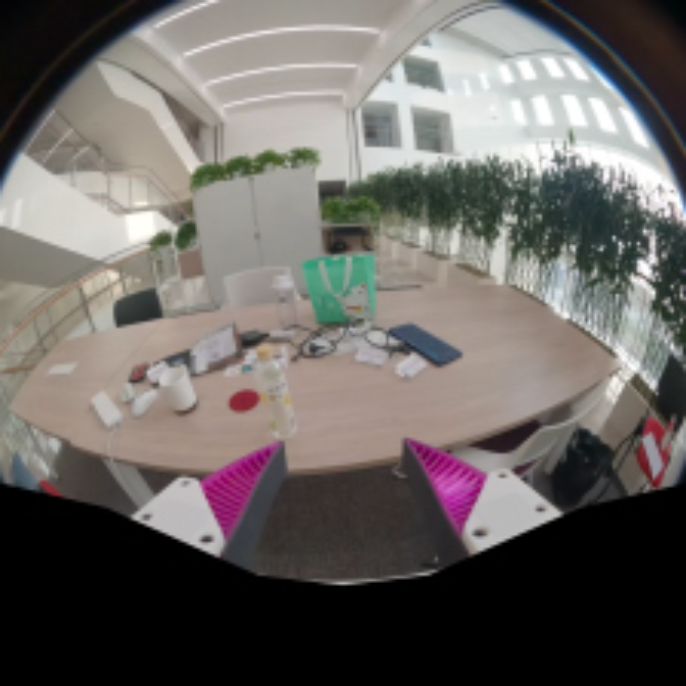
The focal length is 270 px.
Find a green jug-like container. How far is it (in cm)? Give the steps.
Pixel: (338, 289)
Edges: (307, 289), (375, 289)
Span in the image = 375 - 307 = 68 px
Actual span ≈ 26.2 cm
Depth = focal length * actual span / span in the image = 270 * 26.2 / 68 = 104.0 cm
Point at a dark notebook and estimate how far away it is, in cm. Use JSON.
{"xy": [427, 344], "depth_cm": 86.5}
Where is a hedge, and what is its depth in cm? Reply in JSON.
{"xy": [537, 209], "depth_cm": 184.2}
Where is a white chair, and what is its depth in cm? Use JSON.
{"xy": [540, 448], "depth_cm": 38.9}
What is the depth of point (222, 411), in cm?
64.8
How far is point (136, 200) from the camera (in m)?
3.83
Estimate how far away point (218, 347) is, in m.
0.91
